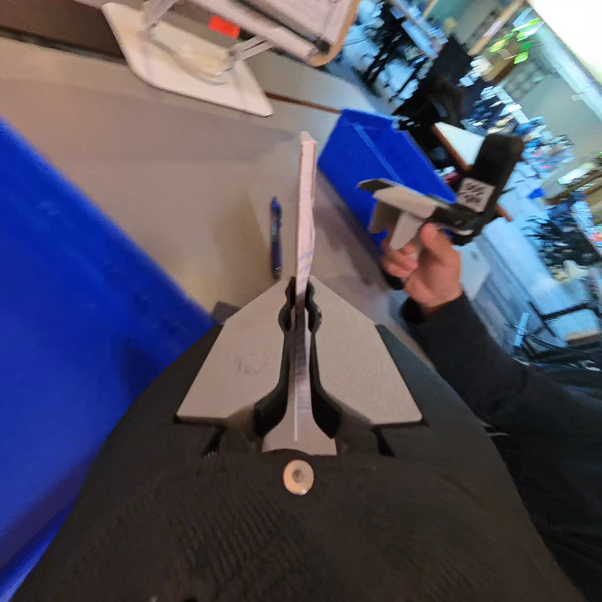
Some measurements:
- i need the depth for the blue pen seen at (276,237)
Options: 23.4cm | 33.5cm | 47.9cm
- 33.5cm
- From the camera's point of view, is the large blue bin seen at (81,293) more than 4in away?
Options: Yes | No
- Yes
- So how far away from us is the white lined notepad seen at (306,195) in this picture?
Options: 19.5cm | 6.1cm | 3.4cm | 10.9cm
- 10.9cm
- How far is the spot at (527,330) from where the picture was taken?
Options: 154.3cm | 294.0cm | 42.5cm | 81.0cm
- 294.0cm
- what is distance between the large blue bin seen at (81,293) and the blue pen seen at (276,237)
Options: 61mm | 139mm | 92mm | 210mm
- 210mm
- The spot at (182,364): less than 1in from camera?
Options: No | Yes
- No
